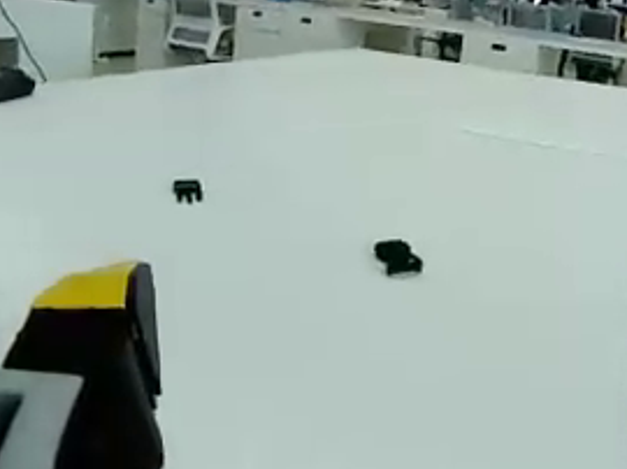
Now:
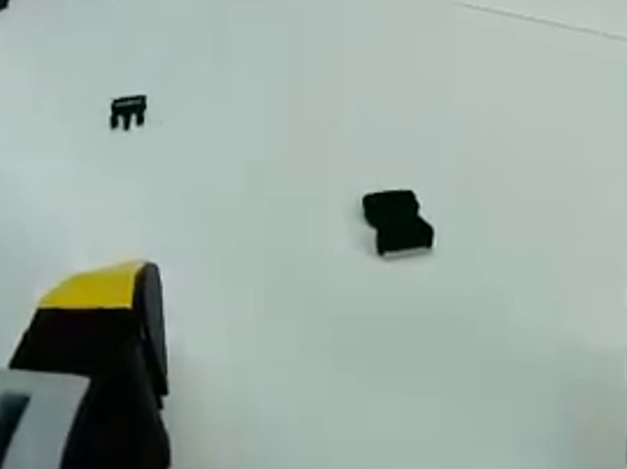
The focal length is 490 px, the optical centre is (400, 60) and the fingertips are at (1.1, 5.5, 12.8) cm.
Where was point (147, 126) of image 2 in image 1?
[203, 202]
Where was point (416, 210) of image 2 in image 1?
[412, 253]
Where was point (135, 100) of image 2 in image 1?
[192, 183]
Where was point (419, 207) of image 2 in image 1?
[413, 252]
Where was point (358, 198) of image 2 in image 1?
[369, 245]
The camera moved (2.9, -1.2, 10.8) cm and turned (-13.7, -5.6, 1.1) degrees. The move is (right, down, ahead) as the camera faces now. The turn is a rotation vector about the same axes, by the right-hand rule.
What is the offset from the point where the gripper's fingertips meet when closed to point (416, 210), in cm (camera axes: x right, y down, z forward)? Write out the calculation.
Same point in image 1: (412, 253)
Lens distortion: too large to triangulate
Depth by eye: about 17.2 cm
Right of the camera = (x - centre x) * depth / focal length = (416 - 400) * 17.2 / 490 = 0.6 cm
Down from the camera = (y - centre y) * depth / focal length = (210 - 60) * 17.2 / 490 = 5.3 cm
From the fingertips = (right, down, depth) - fingertips = (0.6, 5.3, 17.2) - (1.1, 5.5, 12.8) = (-0.5, -0.2, 4.4) cm
Would closing now pinch that exact spot? no
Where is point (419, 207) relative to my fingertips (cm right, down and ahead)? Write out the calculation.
Same point in image 1: (413, 252)
Lens distortion: too large to triangulate
Depth by eye: about 17.4 cm
Right of the camera: about 0.7 cm
Down from the camera: about 5.4 cm
From the fingertips = (right, down, depth) - fingertips = (0.7, 5.4, 17.4) - (1.1, 5.5, 12.8) = (-0.4, -0.1, 4.6) cm
Would closing now pinch that exact spot? no
